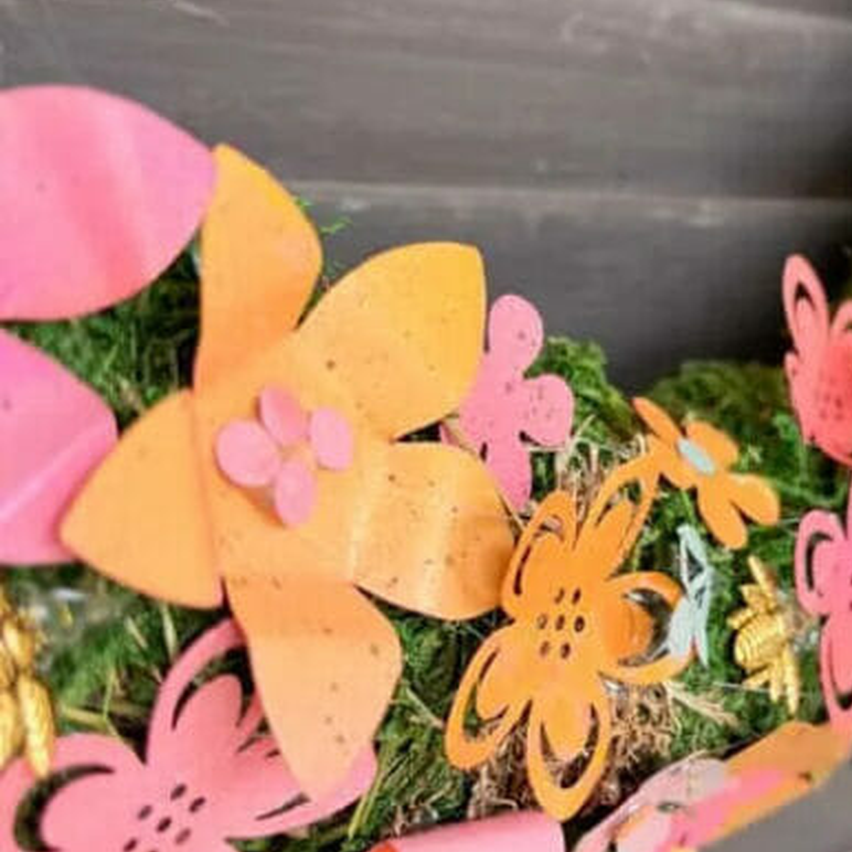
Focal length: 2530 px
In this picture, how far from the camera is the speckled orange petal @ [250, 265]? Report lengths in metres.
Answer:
0.354
